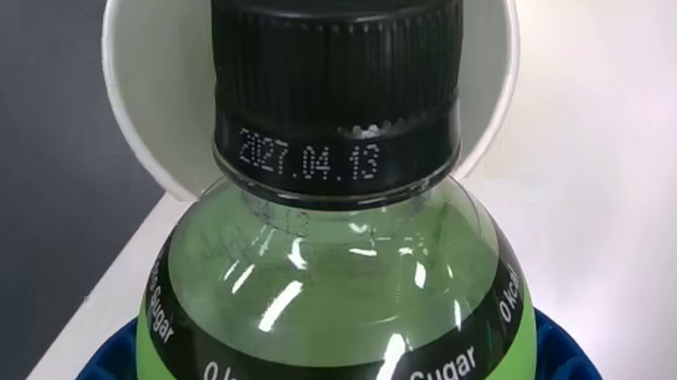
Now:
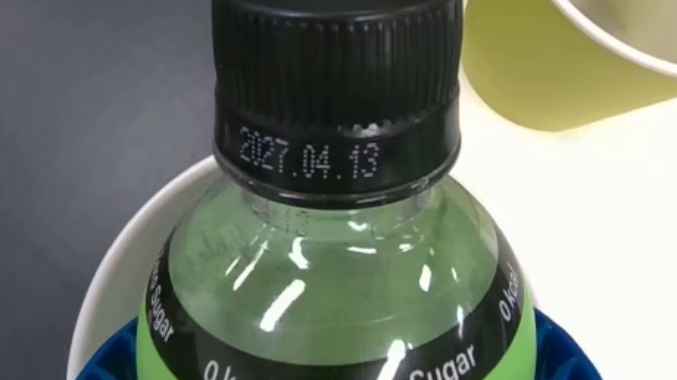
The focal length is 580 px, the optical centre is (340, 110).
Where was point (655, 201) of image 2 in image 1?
[624, 6]
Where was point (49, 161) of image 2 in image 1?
[56, 79]
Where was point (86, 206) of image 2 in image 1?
[94, 120]
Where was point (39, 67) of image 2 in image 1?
out of view
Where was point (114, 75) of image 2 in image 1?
out of view
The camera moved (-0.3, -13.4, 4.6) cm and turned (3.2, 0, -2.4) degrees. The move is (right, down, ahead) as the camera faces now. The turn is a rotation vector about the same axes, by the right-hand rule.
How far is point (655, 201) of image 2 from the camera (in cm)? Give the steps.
Match in image 1: (624, 6)
Lens distortion: small
Without the rotation = (624, 6) rotated by (-3.2, 0, 2.4) degrees = (625, 51)
Shift in y = 51 - 201 = -150 px
Pixels from centre = 51 - 110 = -59 px
Depth = (focal length * move down - pixels from centre * move ahead) / shift = (580 * (-13.4) - (-59) * 4.6) / (-150) = (-7772 - (-271.4)) / (-150) = -7500.6 / (-150) = 50.0 cm
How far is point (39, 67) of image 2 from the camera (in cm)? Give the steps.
Match in image 1: out of view, so can't triangulate
Depth by eye: about 129.5 cm
